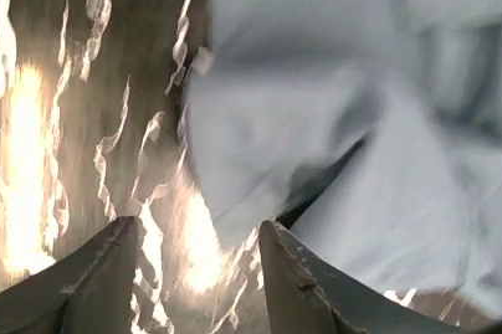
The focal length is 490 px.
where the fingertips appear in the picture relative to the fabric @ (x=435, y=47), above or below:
below
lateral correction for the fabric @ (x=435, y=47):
5 in to the right
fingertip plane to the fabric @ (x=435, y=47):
6 in
